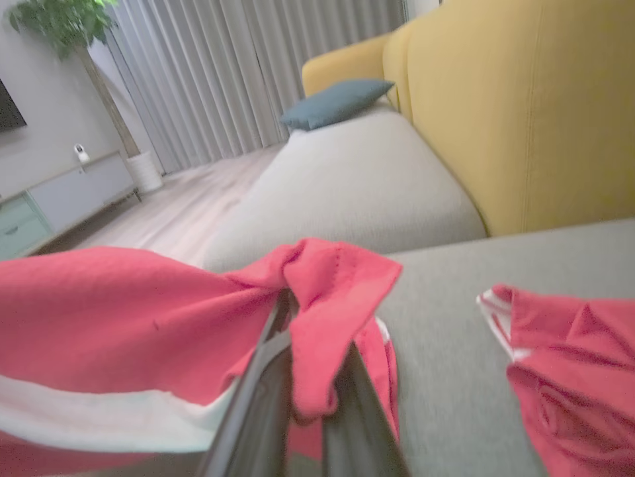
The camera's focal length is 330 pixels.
[INFO] the spot at pixel (539, 185) rearward offset from the spot at pixel (514, 368): 27 cm.
[INFO] line length the spot at pixel (539, 185) to the spot at pixel (331, 42): 338 cm.
[INFO] lens-to-spot at pixel (246, 185) distance: 250 cm.
[INFO] less depth (the spot at pixel (119, 144) vs the spot at pixel (119, 231)): The spot at pixel (119, 231).
[INFO] Euclidean distance the spot at pixel (119, 231) to the spot at pixel (514, 368): 267 cm.
[INFO] the spot at pixel (331, 42) camera range: 331 cm.
